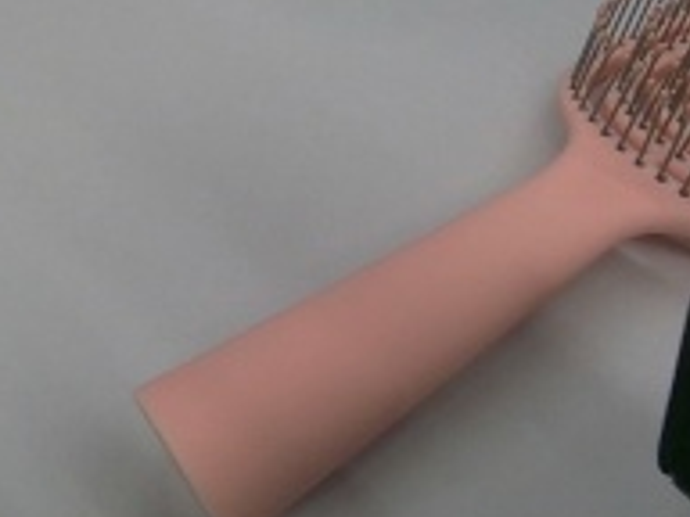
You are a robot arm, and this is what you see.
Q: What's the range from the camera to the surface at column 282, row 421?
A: 12.4 centimetres
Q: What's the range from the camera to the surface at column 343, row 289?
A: 14.1 centimetres
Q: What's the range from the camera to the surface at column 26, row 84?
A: 19.4 centimetres
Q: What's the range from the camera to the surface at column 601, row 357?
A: 16.0 centimetres
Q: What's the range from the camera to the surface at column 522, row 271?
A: 14.7 centimetres
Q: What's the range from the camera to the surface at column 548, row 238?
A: 15.2 centimetres
